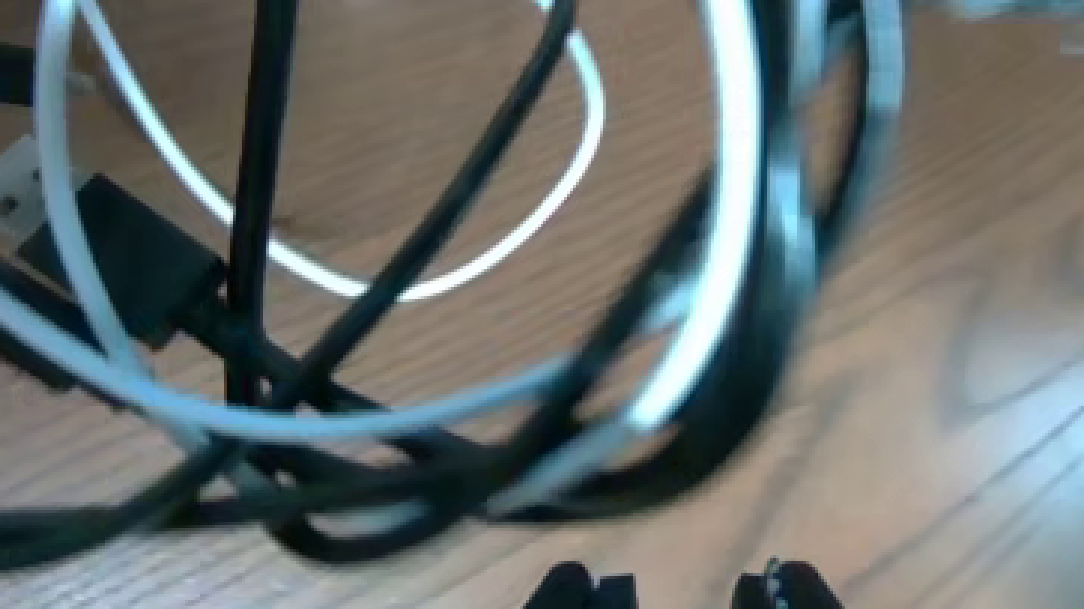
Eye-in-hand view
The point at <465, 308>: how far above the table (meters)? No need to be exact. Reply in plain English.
Its height is 0.00 m.

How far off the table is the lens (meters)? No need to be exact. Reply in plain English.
It's 0.23 m up.

